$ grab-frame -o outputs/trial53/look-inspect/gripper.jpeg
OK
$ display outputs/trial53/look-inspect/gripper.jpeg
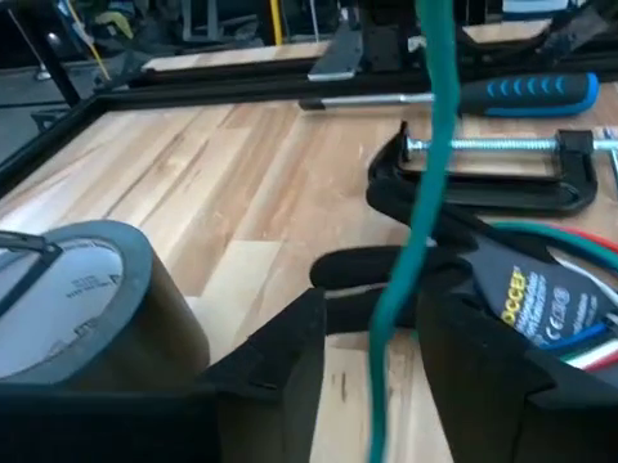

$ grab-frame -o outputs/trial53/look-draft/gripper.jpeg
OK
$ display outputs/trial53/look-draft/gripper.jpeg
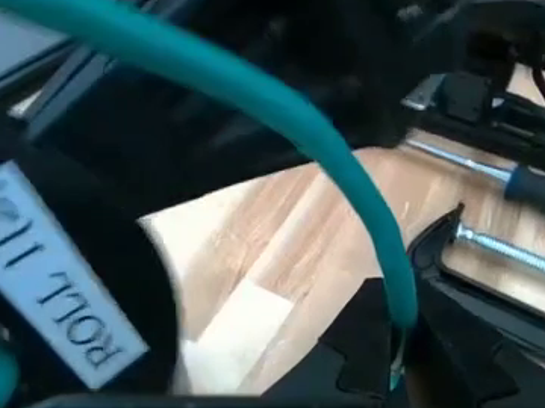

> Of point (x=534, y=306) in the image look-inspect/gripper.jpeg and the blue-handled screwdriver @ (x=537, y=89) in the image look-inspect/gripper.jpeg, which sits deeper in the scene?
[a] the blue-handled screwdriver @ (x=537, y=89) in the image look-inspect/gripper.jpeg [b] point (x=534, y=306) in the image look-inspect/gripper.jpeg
[a]
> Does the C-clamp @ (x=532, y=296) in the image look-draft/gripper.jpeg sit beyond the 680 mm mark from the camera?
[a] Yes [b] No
[b]
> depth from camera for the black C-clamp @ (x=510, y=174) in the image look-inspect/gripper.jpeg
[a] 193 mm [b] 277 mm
[b]
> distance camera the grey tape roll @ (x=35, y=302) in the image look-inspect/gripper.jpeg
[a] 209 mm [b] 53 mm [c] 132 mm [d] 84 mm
[a]
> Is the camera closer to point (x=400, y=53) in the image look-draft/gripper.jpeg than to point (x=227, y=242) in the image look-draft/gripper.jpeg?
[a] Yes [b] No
[a]
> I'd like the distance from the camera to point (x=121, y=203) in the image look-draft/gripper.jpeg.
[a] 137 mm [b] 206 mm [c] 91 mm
[c]
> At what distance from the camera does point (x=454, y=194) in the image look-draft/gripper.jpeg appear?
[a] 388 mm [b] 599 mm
[a]
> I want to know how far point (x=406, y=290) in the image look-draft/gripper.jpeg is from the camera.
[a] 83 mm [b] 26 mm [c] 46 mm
[a]
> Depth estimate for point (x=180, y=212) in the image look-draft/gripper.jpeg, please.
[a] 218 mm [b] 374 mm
[b]
